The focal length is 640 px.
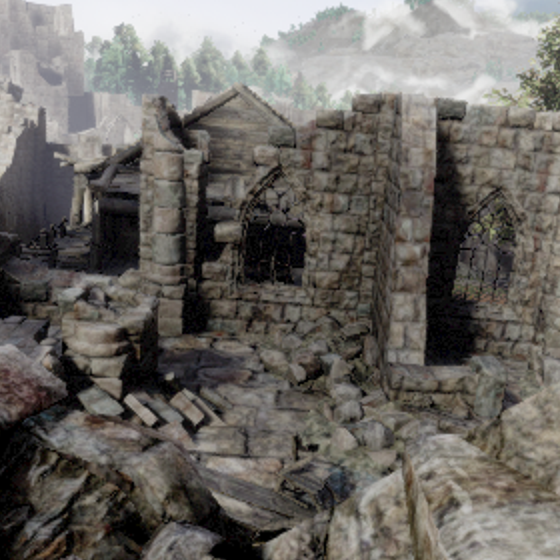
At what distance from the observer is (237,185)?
22.9m

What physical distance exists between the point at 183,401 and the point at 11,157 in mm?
28805

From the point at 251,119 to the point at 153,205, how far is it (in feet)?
30.3

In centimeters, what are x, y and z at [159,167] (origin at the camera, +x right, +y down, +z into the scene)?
(-265, -250, 1494)

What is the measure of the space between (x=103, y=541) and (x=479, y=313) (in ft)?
50.0

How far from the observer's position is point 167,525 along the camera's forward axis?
2.04 m

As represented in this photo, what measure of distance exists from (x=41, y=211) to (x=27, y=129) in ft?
15.7

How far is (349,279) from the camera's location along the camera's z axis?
52.2 ft

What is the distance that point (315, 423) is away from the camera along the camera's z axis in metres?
11.3

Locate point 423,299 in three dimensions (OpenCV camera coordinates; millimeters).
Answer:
(2880, 399, 12511)

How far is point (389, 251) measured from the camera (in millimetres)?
13304

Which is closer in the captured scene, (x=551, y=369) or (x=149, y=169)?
(x=551, y=369)

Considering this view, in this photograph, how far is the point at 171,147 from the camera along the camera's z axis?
14.8m

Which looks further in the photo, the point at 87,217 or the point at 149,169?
the point at 87,217

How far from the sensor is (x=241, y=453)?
1027 centimetres

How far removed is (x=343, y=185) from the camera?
15397 mm

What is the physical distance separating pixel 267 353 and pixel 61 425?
38.8 feet

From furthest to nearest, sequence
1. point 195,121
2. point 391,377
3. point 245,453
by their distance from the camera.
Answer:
point 195,121, point 391,377, point 245,453

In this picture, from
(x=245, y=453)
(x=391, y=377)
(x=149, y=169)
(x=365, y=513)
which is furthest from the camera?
(x=149, y=169)

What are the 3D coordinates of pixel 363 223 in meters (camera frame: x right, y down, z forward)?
(2.08, -1.35, 15.59)

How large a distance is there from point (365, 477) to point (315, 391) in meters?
3.37

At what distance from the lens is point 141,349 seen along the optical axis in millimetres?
10972

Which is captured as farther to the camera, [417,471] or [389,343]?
[389,343]
